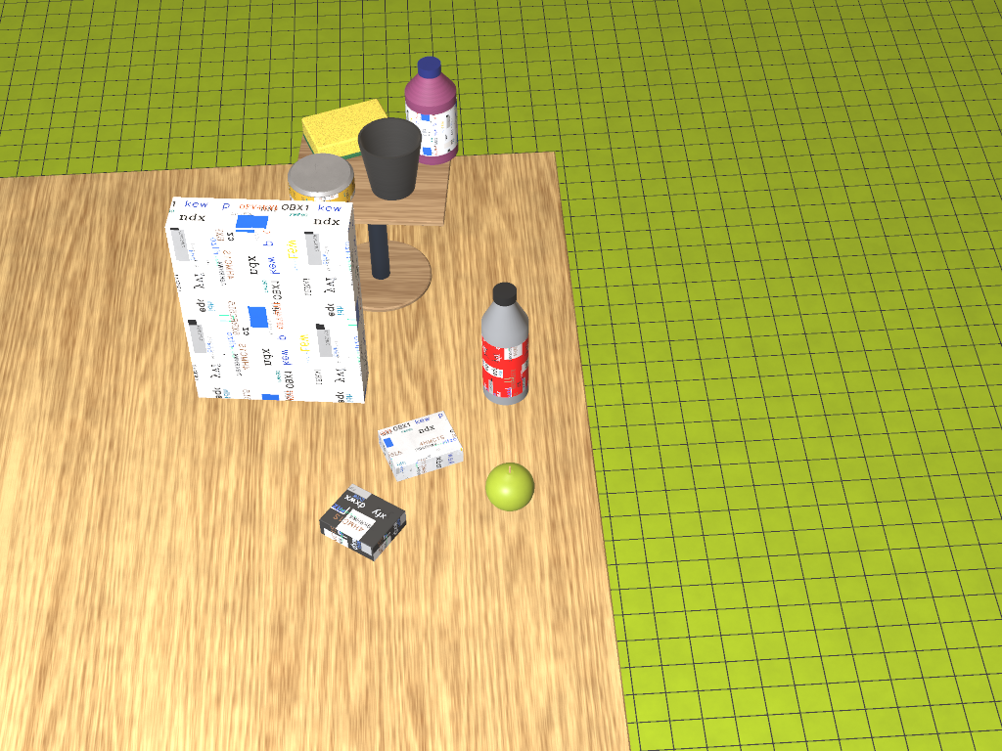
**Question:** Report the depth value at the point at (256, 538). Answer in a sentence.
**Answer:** In camera coordinates, the point at (256, 538) has a depth of 219 cm.

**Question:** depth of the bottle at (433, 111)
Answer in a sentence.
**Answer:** The range from the camera to the bottle at (433, 111) is 230 cm.

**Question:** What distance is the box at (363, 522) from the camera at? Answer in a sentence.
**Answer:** From where the picture was taken, the box at (363, 522) is about 217 cm away.

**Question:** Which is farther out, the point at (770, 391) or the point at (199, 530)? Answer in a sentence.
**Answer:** As for the point at (770, 391) and the point at (199, 530), the farther away is the point at (770, 391).

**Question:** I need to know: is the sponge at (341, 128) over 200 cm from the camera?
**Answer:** Yes.

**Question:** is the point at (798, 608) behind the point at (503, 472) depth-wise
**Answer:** Yes.

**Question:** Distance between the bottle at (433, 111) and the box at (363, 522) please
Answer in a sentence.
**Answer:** distance from the bottle at (433, 111) to the box at (363, 522) is roughly 54 cm

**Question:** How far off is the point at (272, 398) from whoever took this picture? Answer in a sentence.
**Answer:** Along the camera's viewing axis, the point at (272, 398) is 235 cm out.

